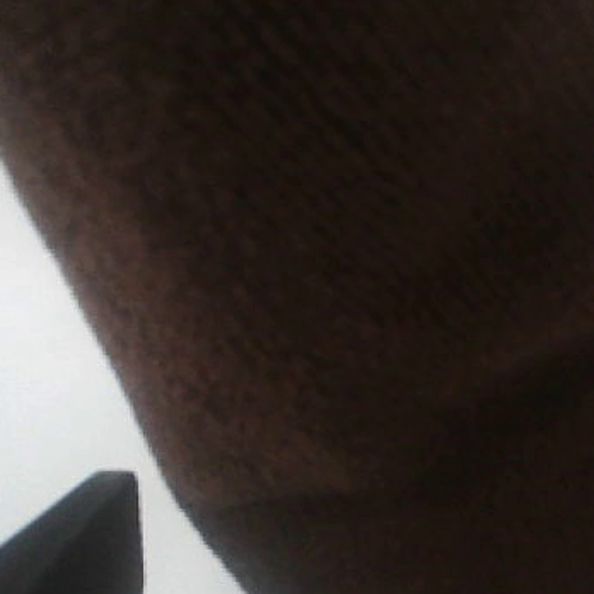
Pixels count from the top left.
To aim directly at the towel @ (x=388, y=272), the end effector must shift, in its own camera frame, up.
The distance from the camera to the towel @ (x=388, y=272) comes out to 7.6 centimeters.
